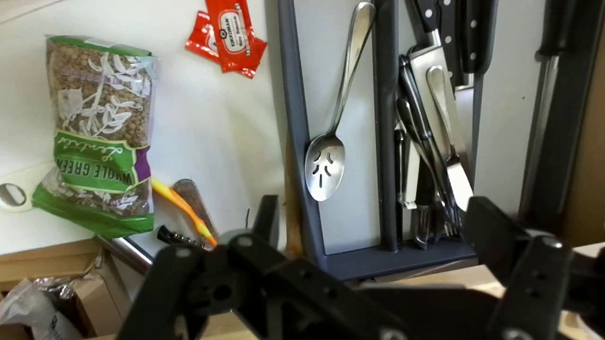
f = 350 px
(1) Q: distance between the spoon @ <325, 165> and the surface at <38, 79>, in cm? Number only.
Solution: 32.6
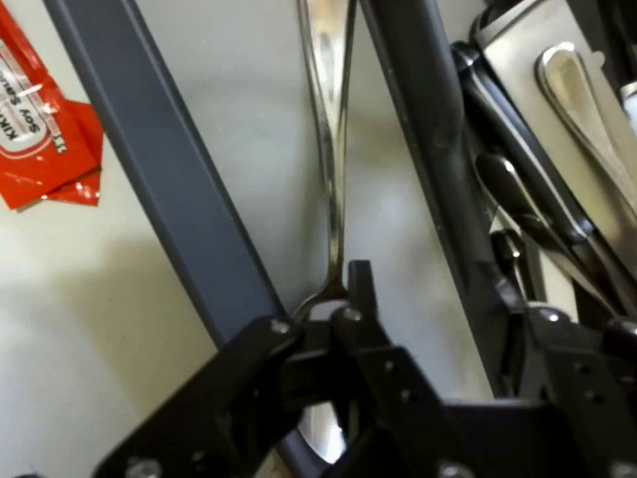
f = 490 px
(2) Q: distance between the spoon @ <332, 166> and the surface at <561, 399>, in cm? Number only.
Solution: 14.5
